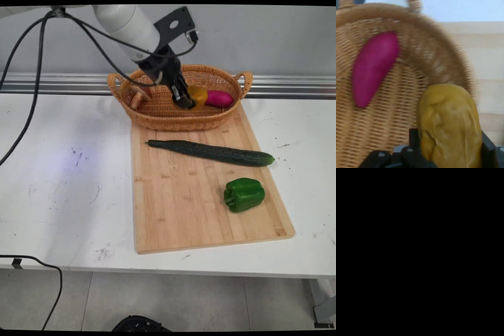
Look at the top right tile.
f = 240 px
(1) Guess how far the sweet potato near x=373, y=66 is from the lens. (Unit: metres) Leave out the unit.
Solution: 0.332
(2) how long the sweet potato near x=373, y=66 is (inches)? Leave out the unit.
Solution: 4.1
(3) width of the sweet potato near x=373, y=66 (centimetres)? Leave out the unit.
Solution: 4.7
